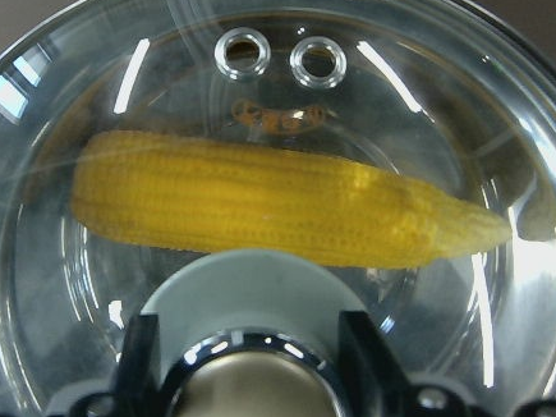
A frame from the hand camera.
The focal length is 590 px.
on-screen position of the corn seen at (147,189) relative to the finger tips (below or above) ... above
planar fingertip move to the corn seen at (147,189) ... left 3.5 cm; up 2.6 cm
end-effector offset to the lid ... right 4.9 cm; up 8.2 cm; forward 7.3 cm
